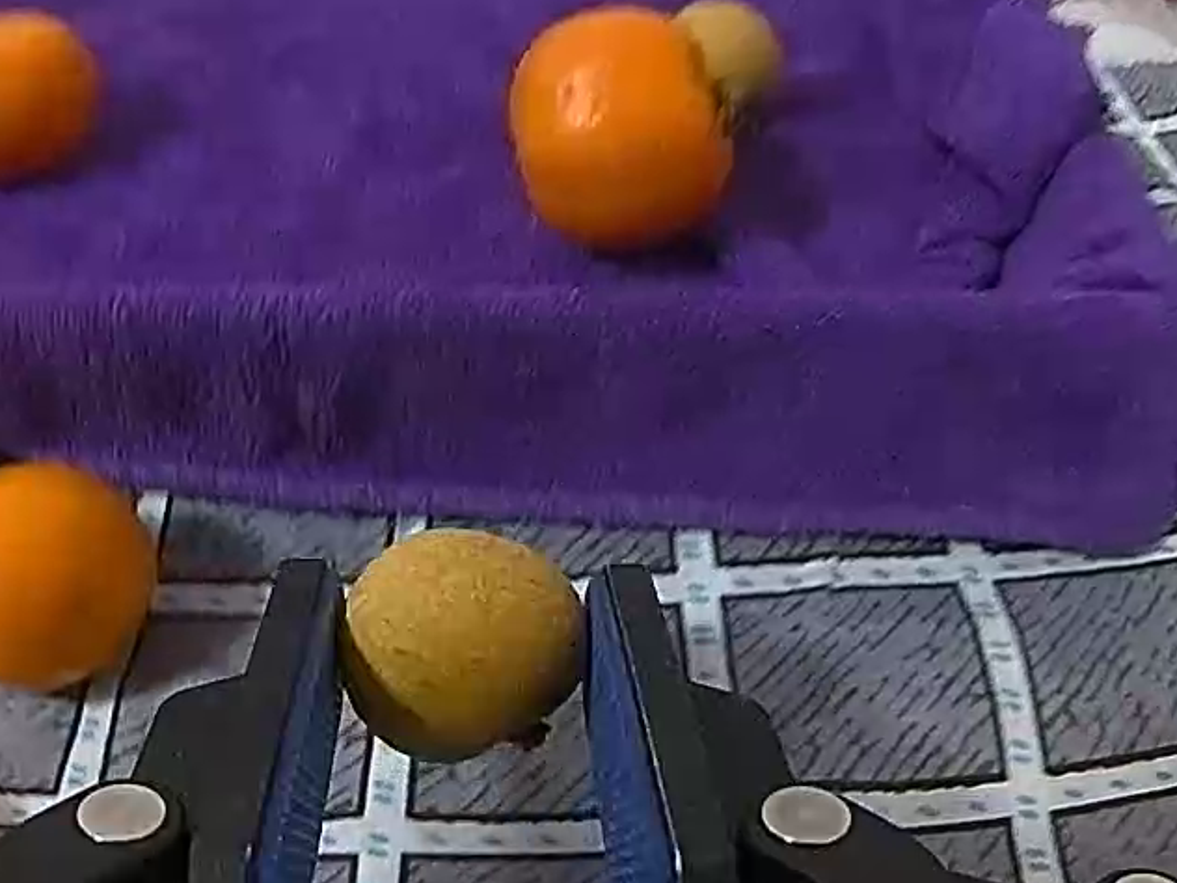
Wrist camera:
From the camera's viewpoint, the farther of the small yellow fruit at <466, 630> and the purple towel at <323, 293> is the purple towel.
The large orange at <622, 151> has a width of 1.4 inches.
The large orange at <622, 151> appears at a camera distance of 7.4 inches.
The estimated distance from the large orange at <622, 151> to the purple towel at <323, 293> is 2.4 inches.
